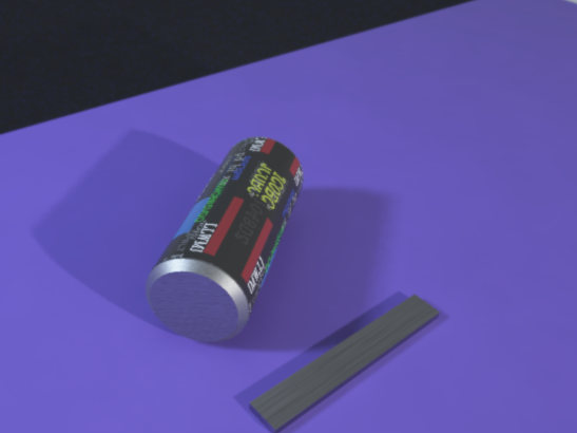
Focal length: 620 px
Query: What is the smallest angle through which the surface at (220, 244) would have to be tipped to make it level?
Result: Approximately 13°.
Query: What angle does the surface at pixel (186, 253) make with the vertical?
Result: Approximately 73°.
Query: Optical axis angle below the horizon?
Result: Approximately 36°.
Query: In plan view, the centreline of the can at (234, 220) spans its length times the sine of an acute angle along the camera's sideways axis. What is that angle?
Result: Approximately 9°.
